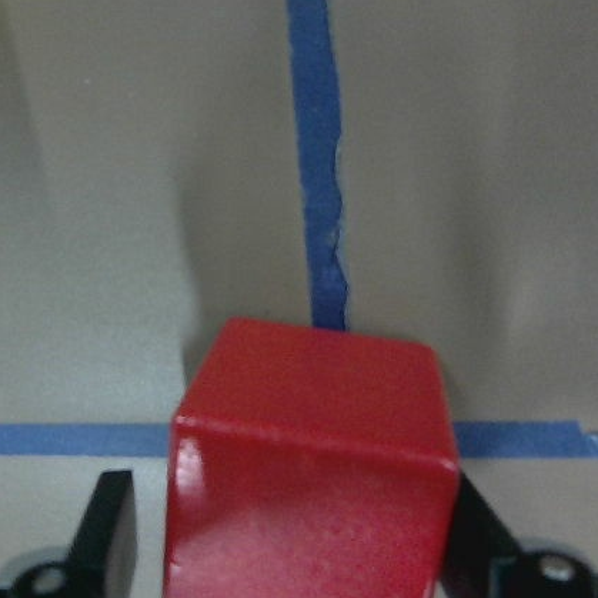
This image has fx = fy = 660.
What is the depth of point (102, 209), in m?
0.161
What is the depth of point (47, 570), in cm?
10.9
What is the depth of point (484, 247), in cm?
14.6
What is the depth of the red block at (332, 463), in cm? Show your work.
Physical span ≈ 5.0 cm
Endpoints: (170, 458), (458, 467)
Span in the image = √((458 - 170)² + (467 - 458)²) = 288 px
Depth = focal length · physical span / span in the image = 660 · 5.0 / 288 = 11.5 cm
